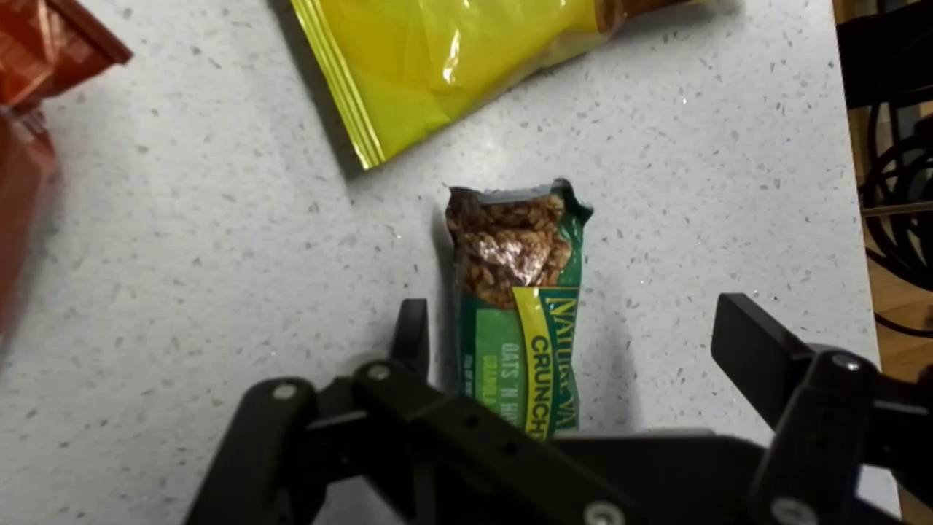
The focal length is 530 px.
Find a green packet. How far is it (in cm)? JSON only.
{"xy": [516, 228], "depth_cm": 17.4}
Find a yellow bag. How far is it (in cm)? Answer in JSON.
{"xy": [419, 57], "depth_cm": 16.0}
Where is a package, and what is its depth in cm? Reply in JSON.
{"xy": [60, 48], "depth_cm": 11.4}
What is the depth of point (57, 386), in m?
0.161
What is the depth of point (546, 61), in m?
0.177
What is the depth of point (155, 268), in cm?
16.6
